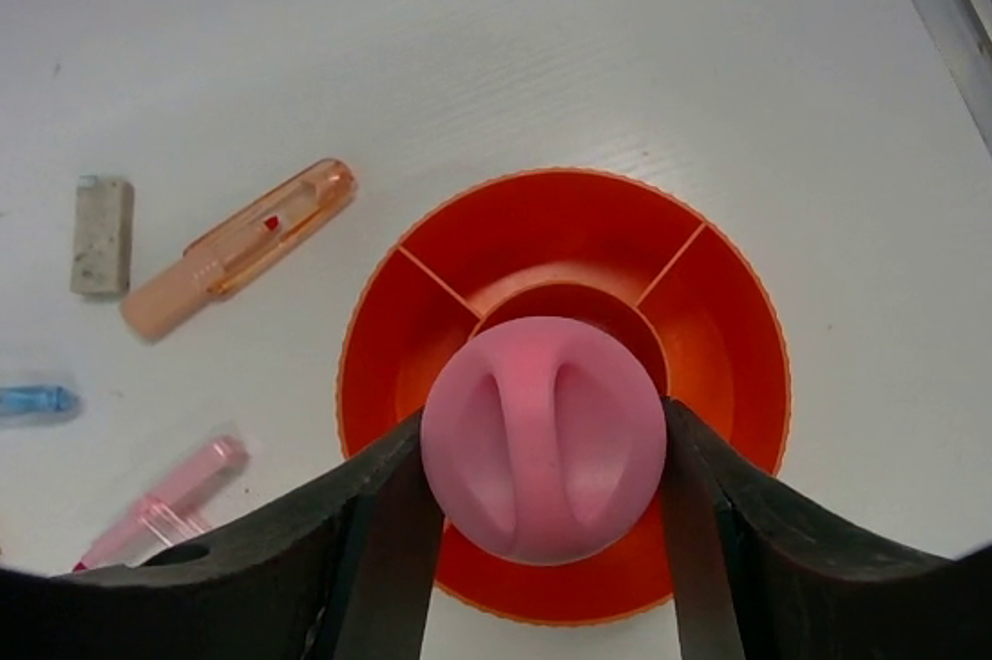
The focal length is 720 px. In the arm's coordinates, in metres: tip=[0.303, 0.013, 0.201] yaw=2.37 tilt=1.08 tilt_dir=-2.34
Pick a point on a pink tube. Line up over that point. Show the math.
Pink tube: at (547, 414)
Going straight down, the gripper lands at: (552, 420)
Offset right in the picture: about 0.001 m
Offset up in the picture: about -0.001 m
Picture right, in the arm's axes = (cos(yaw), sin(yaw)) = (cos(2.37), sin(2.37)) = (-0.717, 0.697)
Picture up, in the arm's axes = (-sin(yaw), cos(yaw)) = (-0.697, -0.717)
Move = offset right * picture right + offset up * picture up = 0.001 * (-0.717, 0.697) + (-0.001) * (-0.697, -0.717) = (0.000, 0.001) m
New position = tip + move = (0.303, 0.013) + (0.000, 0.001) = (0.303, 0.014) m
Distance to move = sqrt(0.000^2 + 0.001^2) = 0.001 m
Lined up already (within 0.02 m)? 0.001 < 0.02, so yes
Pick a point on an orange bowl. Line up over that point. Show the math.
Orange bowl: at (741, 348)
Going straight down, the gripper lands at: (552, 420)
Offset right in the picture: about 0.063 m
Offset up in the picture: about 0.034 m
Picture right, in the arm's axes = (cos(yaw), sin(yaw)) = (cos(2.37), sin(2.37)) = (-0.717, 0.697)
Picture up, in the arm's axes = (-sin(yaw), cos(yaw)) = (-0.697, -0.717)
Move = offset right * picture right + offset up * picture up = 0.063 * (-0.717, 0.697) + 0.034 * (-0.697, -0.717) = (-0.069, 0.020) m
New position = tip + move = (0.303, 0.013) + (-0.069, 0.020) = (0.234, 0.033) m
Distance to move = sqrt((-0.069)^2 + 0.020^2) = 0.072 m
Lined up already (within 0.02 m)? 0.072 >= 0.02, so no
